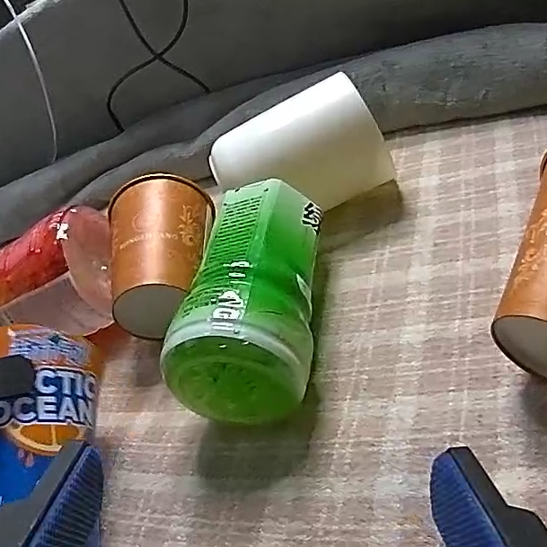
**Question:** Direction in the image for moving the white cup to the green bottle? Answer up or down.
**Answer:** Down.

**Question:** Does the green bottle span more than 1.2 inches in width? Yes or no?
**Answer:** Yes.

